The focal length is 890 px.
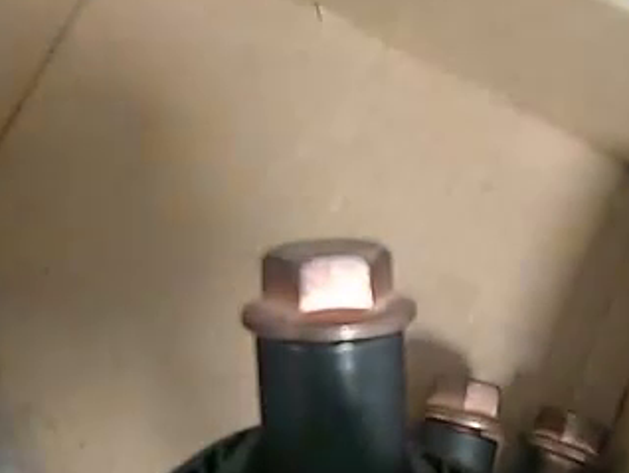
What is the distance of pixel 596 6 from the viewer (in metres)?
0.163

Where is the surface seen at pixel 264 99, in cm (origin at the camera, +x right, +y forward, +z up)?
(-1.1, 20.7, 3.1)

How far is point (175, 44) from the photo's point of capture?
0.210m

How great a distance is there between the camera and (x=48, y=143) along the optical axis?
0.668ft

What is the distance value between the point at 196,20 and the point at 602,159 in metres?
0.099

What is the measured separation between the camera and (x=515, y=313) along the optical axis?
19.6 cm

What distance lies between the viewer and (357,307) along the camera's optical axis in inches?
4.34

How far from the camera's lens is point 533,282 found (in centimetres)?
19.7

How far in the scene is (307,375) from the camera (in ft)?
0.358

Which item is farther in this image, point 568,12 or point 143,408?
point 143,408

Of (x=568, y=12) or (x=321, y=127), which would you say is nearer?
(x=568, y=12)

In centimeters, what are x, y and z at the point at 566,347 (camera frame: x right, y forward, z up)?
(5.6, 19.4, -2.5)

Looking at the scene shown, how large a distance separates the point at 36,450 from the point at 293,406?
0.315 ft

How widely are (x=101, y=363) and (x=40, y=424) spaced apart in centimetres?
1.7

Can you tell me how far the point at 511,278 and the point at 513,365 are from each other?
2.0 centimetres

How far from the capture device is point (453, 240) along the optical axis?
200mm

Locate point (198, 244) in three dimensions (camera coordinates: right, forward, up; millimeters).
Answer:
(-25, 199, -2)

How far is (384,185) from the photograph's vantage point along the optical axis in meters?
0.203

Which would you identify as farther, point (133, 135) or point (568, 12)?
point (133, 135)

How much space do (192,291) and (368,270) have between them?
0.301 ft

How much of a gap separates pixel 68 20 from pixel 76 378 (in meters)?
0.080
